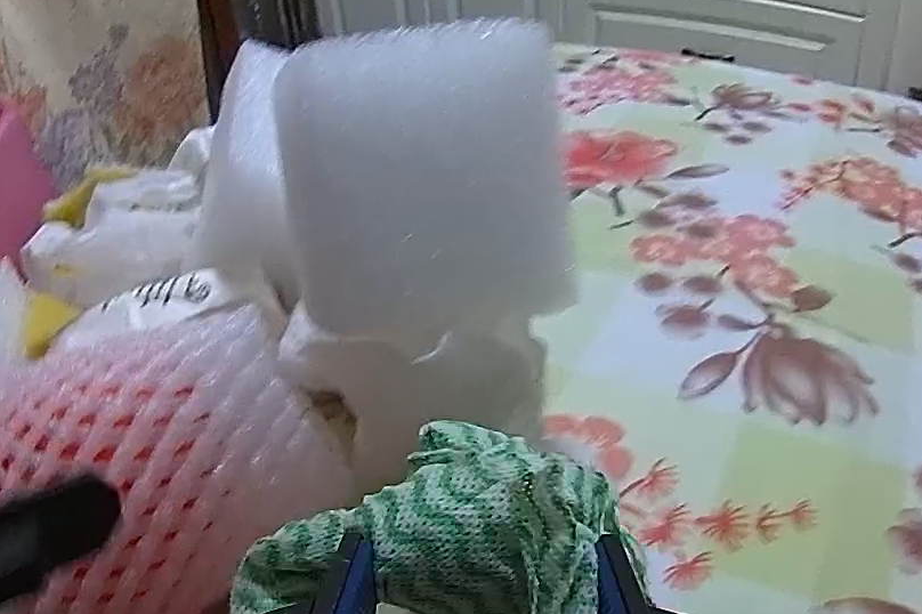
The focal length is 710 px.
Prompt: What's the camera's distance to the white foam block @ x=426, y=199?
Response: Depth: 0.149 m.

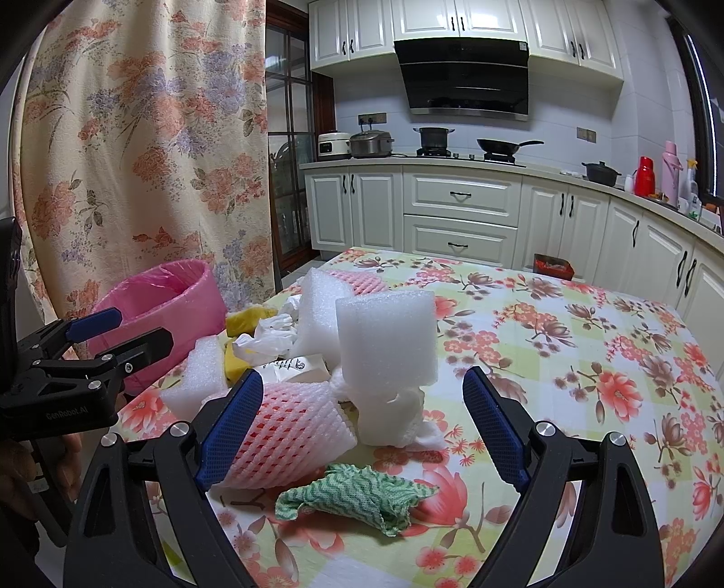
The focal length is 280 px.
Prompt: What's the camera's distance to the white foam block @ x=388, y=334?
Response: Depth: 0.184 m.

